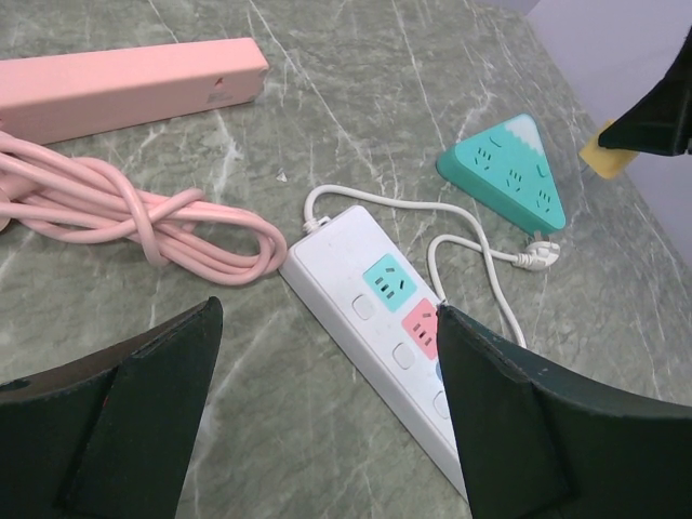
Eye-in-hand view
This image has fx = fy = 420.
| the spot at pixel (452, 294) observed depth | 14.5 inches |
| depth reading for the spot at pixel (160, 358) | 4.0 inches |
| the spot at pixel (623, 183) range from camera | 25.3 inches |
| far object the spot at pixel (343, 71) vs the spot at pixel (646, 280) | the spot at pixel (646, 280) |
| far object the spot at pixel (663, 38) vs the spot at pixel (495, 489) | the spot at pixel (663, 38) |
